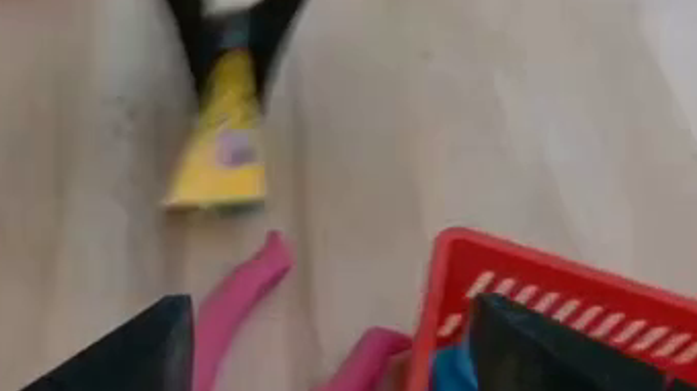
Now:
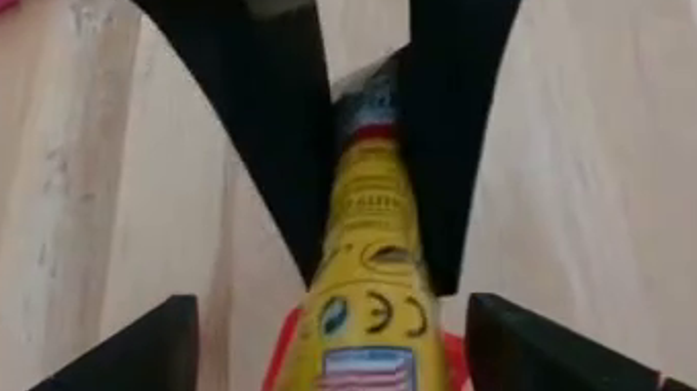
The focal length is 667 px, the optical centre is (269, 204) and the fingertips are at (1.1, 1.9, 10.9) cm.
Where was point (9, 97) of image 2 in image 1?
[67, 43]
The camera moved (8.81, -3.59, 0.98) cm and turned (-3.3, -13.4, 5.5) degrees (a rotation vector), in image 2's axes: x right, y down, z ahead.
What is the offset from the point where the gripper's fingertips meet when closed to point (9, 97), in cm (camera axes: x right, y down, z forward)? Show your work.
In image 1: (67, 43)
Lens distortion: small
Without the rotation = (67, 43) rotated by (3.3, 13.4, -5.5) degrees = (211, 22)
Disparity in x = 211 - 9 = 202 px
Pixels from centre = 211 - 269 = -58 px
Depth = (focal length * move right - pixels from centre * move ahead) / disparity = (667 * 8.81 - (-58) * 0.98) / 202 = (5876.27 - (-56.84)) / 202 = 5933.11 / 202 = 29.4 cm
Right of the camera ~ -11.6 cm
Down from the camera ~ -4.8 cm
From the fingertips = (right, down, depth) - fingertips = (-11.6, -4.8, 29.4) - (1.1, 1.9, 10.9) = (-12.7, -6.7, 18.5) cm
Between the fingers? no
